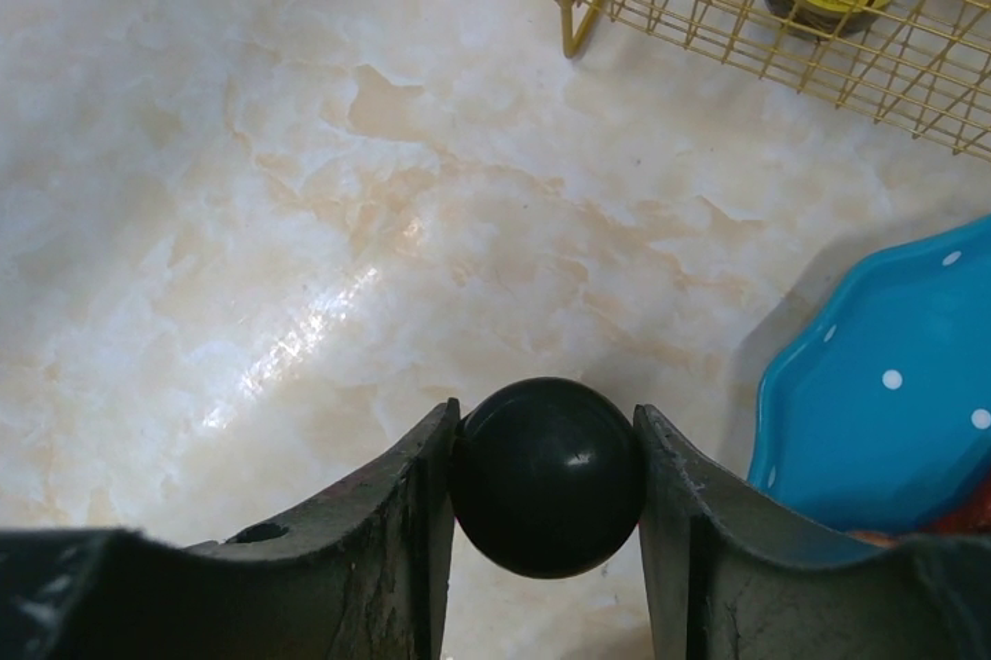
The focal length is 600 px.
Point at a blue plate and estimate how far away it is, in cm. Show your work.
Position in the image: (968, 354)
Endpoints: (948, 507), (952, 231)
Size in pixels = √((952 - 948)² + (507 - 231)²) = 276 px
Physical size ≈ 9.6 cm
Depth = focal length · physical size / size in pixels = 600 · 9.6 / 276 = 20.9 cm
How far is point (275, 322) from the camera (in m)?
0.238
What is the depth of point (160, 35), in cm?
25.4
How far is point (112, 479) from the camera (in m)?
0.235
